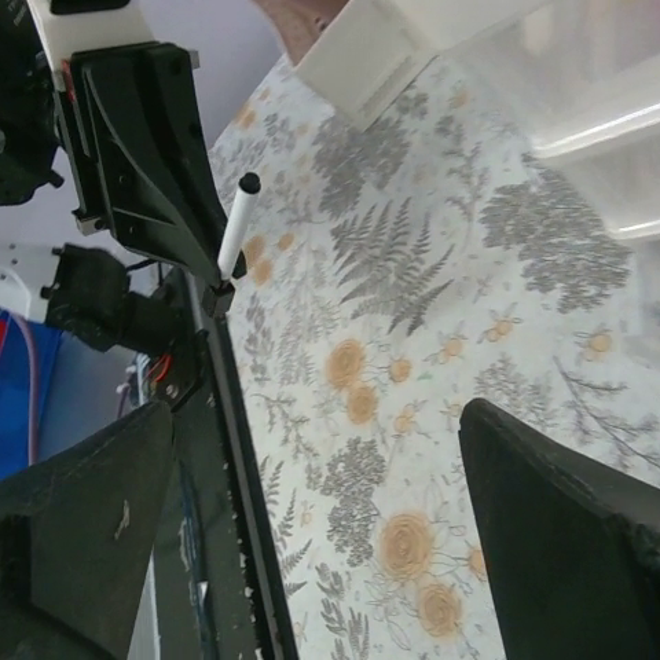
[INFO] sideways alignment to the marker at (250, 182): 1.1 inches left.
[INFO] the cloth at (436, 292) left/right of gripper: Right.
[INFO] end effector to the marker at (250, 182) axial: 5.2 inches.
